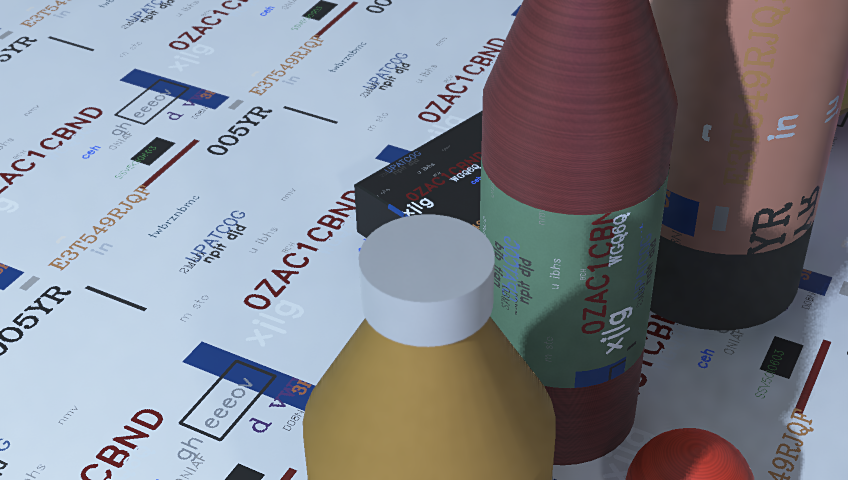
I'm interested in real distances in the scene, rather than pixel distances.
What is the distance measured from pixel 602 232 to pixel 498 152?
40 mm

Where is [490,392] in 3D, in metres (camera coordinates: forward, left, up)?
(0.287, -0.015, -0.035)

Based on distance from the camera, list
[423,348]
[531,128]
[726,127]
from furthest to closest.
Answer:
[726,127], [531,128], [423,348]

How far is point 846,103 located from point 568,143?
11.73 inches

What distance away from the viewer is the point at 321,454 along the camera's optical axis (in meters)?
0.298

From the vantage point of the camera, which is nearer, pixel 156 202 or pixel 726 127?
pixel 726 127

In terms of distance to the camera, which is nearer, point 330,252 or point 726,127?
point 726,127

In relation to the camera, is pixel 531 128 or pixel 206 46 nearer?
pixel 531 128

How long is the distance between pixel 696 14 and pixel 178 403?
23.8 cm

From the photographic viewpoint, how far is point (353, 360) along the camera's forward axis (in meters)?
0.292

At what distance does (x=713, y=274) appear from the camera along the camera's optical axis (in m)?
0.490

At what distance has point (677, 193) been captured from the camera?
0.475m

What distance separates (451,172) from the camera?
0.546 metres

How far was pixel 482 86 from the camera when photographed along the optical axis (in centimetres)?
65.0

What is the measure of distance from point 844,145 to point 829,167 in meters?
0.021

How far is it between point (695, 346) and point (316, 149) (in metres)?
0.211

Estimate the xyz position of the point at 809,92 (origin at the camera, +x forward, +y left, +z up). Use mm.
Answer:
(439, -134, 51)

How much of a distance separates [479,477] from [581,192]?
0.117 m

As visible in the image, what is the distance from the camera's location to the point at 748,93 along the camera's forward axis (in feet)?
1.433

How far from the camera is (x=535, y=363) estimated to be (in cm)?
42.5

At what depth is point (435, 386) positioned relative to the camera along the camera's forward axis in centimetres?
28.1

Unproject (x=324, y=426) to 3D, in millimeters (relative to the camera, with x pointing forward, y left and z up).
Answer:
(298, 24, -44)

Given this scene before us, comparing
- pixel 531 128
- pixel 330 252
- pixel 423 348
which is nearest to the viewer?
pixel 423 348
